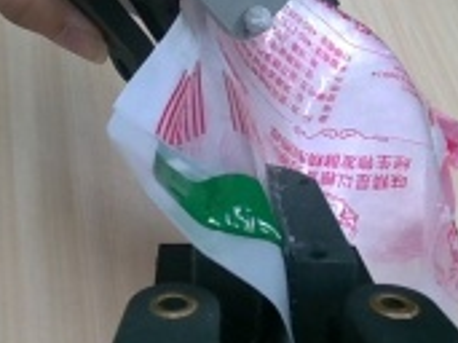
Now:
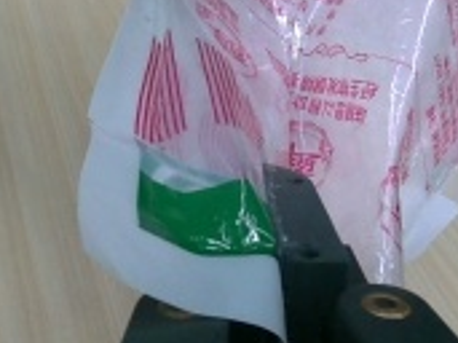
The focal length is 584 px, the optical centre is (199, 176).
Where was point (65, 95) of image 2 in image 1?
[81, 62]
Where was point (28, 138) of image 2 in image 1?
[33, 106]
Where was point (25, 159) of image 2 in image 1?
[27, 130]
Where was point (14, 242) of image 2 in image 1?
[2, 225]
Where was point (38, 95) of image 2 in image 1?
[52, 57]
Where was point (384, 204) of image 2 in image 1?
out of view
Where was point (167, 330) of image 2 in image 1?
on the gripper
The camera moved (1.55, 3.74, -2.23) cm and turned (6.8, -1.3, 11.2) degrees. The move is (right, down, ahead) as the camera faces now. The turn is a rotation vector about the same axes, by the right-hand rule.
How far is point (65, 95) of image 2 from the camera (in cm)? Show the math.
Same point in image 1: (81, 62)
Lens distortion: small
Corrected for the turn = (81, 62) rotated by (-6.8, 1.3, -11.2) degrees = (83, 156)
Parallax in y = 156 - 95 = 61 px
Pixels from centre = 156 - 176 = -20 px
Depth = (focal length × move down - pixels from centre × move ahead) / parallax = (584 × 3.74 - (-20) × (-2.23)) / 61 = (2184.16 - 44.6) / 61 = 2139.56 / 61 = 35.1 cm
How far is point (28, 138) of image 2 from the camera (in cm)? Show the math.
Same point in image 1: (33, 106)
Lens distortion: small
Corrected for the turn = (33, 106) rotated by (-6.8, 1.3, -11.2) degrees = (44, 207)
Parallax in y = 207 - 138 = 69 px
Pixels from centre = 207 - 176 = 31 px
Depth = (focal length × move down - pixels from centre × move ahead) / parallax = (584 × 3.74 - 31 × (-2.23)) / 69 = (2184.16 - (-69.13)) / 69 = 2253.29 / 69 = 32.7 cm
